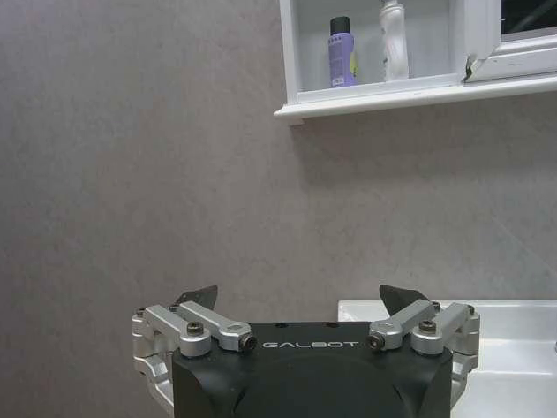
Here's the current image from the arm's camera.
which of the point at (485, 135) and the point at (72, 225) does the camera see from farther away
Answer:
the point at (72, 225)
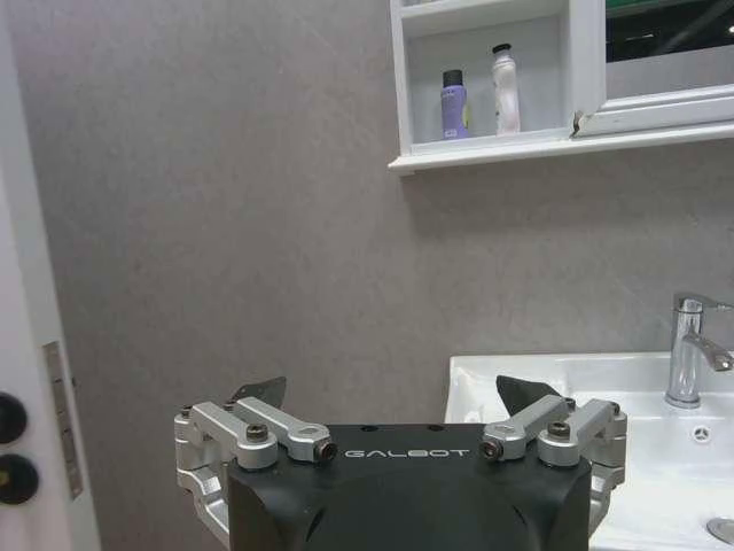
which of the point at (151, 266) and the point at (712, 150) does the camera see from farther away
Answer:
the point at (151, 266)
